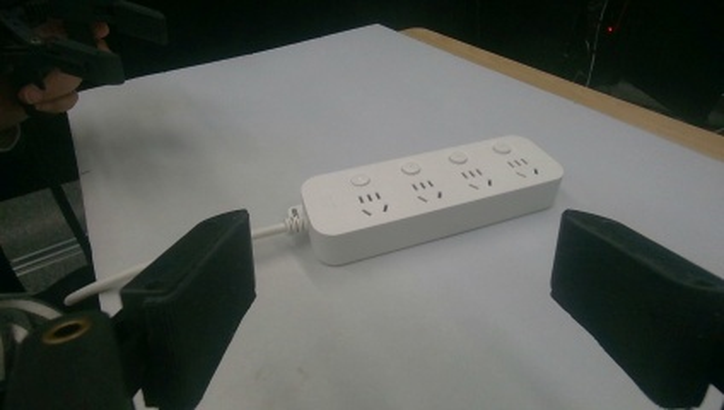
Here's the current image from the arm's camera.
In the actual world, point 402,385 is how far from point 641,139?
The distance is about 36.0 centimetres.
In the actual world, point 557,48 is how far from point 617,115?
The distance is about 166.5 centimetres.
In the actual world, point 227,137 is how far from point 547,318?
The distance is about 34.0 centimetres.
Looking at this photo, what's the depth of point 227,137?
Estimated at 39.8 centimetres.
From where the camera stands, is point 617,115 or point 402,385 closer?
That would be point 402,385.
